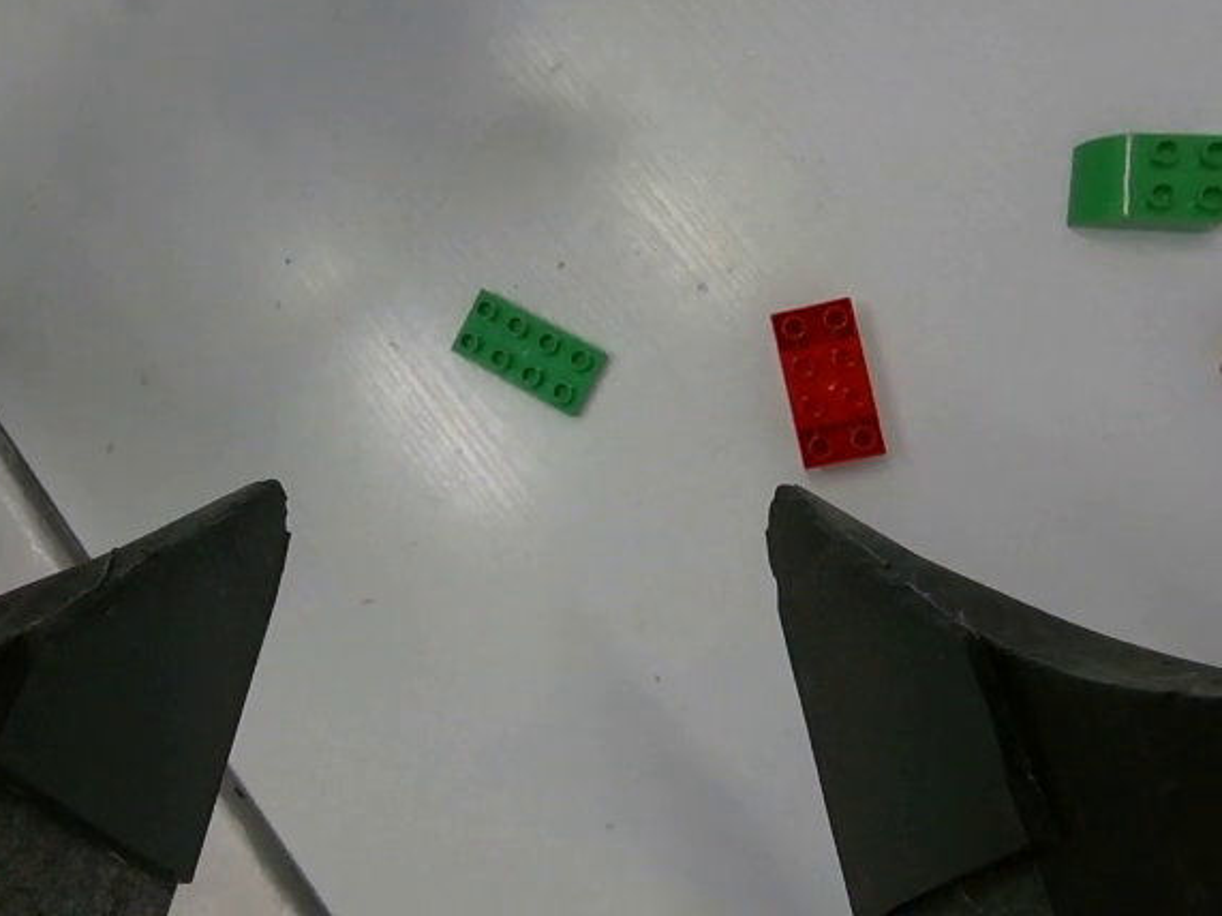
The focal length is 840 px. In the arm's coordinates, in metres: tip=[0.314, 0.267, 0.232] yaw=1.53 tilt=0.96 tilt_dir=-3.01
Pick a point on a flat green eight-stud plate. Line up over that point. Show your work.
Flat green eight-stud plate: at (529, 352)
Where the gripper would land: (667, 472)
Gap right in the image ≈ -0.059 m
Gap up in the image ≈ 0.053 m
Image right, in the arm's axes = (cos(yaw), sin(yaw)) = (cos(1.53), sin(1.53)) = (0.041, 0.999)
Image up, in the arm's axes = (-sin(yaw), cos(yaw)) = (-0.999, 0.041)
Move = gap right × image right + gap up × image up = -0.059 × (0.041, 0.999) + 0.053 × (-0.999, 0.041) = (-0.055, -0.057) m
Goal = tip + move = (0.314, 0.267) + (-0.055, -0.057) = (0.259, 0.210) m
Length of the move = √((-0.055)² + (-0.057)²) = 0.079 m
Lined up before the move (within 0.02 m)? 0.079 ≥ 0.02, so no
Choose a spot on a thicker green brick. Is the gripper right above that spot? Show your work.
Thicker green brick: at (1150, 178)
Where the gripper would land: (667, 472)
Gap right in the image ≈ 0.181 m
Gap up in the image ≈ 0.109 m
Image right, in the arm's axes = (cos(yaw), sin(yaw)) = (cos(1.53), sin(1.53)) = (0.041, 0.999)
Image up, in the arm's axes = (-sin(yaw), cos(yaw)) = (-0.999, 0.041)
Move = gap right × image right + gap up × image up = 0.181 × (0.041, 0.999) + 0.109 × (-0.999, 0.041) = (-0.101, 0.185) m
Goal = tip + move = (0.314, 0.267) + (-0.101, 0.185) = (0.213, 0.452) m
Length of the move = √((-0.101)² + 0.185²) = 0.211 m
Lined up (within 0.02 m)? 0.211 ≥ 0.02, so no
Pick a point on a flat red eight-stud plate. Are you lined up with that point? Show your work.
Flat red eight-stud plate: at (829, 382)
Where the gripper would land: (667, 472)
Gap right in the image ≈ 0.066 m
Gap up in the image ≈ 0.036 m
Image right, in the arm's axes = (cos(yaw), sin(yaw)) = (cos(1.53), sin(1.53)) = (0.041, 0.999)
Image up, in the arm's axes = (-sin(yaw), cos(yaw)) = (-0.999, 0.041)
Move = gap right × image right + gap up × image up = 0.066 × (0.041, 0.999) + 0.036 × (-0.999, 0.041) = (-0.033, 0.067) m
Goal = tip + move = (0.314, 0.267) + (-0.033, 0.067) = (0.281, 0.334) m
Length of the move = √((-0.033)² + 0.067²) = 0.075 m
Lined up (within 0.02 m)? 0.075 ≥ 0.02, so no
